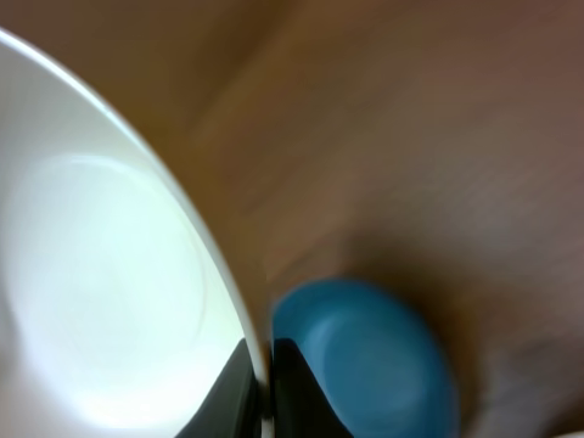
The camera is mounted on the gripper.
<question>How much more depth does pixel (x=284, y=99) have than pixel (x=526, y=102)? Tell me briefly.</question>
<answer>It's 13.7 centimetres farther away.</answer>
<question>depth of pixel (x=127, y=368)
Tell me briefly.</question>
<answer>Its depth is about 16.2 centimetres.</answer>
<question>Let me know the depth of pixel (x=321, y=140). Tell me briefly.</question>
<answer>About 42.8 centimetres.</answer>
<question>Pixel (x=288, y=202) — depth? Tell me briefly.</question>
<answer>44.0 centimetres from the camera.</answer>
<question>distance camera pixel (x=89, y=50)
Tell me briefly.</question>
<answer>Approximately 42.1 centimetres.</answer>
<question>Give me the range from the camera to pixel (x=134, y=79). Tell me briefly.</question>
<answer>Roughly 46.6 centimetres.</answer>
